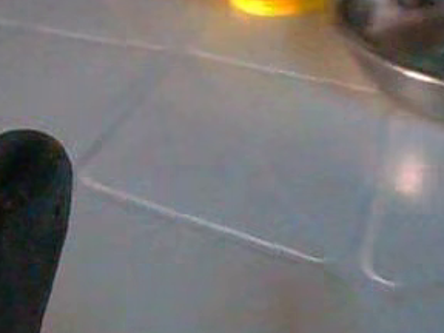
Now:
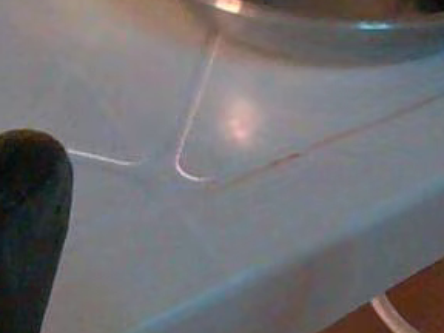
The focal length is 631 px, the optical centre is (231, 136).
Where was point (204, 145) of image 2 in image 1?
[391, 247]
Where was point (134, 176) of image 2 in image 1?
[325, 274]
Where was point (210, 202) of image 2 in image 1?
[405, 310]
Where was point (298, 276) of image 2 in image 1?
out of view
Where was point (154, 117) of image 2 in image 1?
[338, 212]
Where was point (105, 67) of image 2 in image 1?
[283, 154]
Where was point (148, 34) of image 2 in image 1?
[322, 123]
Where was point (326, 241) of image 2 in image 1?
out of view
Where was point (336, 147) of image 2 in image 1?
out of view
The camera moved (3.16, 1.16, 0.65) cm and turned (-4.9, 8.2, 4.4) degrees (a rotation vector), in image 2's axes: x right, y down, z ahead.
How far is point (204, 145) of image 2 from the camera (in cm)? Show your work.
Match in image 1: (391, 247)
Lens distortion: small
Without the rotation = (391, 247) rotated by (4.9, -8.2, -4.4) degrees = (302, 181)
Disparity in x = 302 - 204 = 98 px
Pixels from centre = 302 - 231 = 71 px
Depth = (focal length * move right - pixels from centre * move ahead) / disparity = (631 * 3.16 - 71 * 0.65) / 98 = (1993.96 - 46.15) / 98 = 1947.81 / 98 = 19.9 cm
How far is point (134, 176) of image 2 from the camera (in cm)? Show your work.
Match in image 1: (325, 274)
Lens distortion: small
Without the rotation = (325, 274) rotated by (4.9, -8.2, -4.4) degrees = (241, 213)
Disparity in x = 241 - 134 = 107 px
Pixels from centre = 241 - 231 = 10 px
Depth = (focal length * move right - pixels from centre * move ahead) / disparity = (631 * 3.16 - 10 * 0.65) / 107 = (1993.96 - 6.5) / 107 = 1987.46 / 107 = 18.6 cm
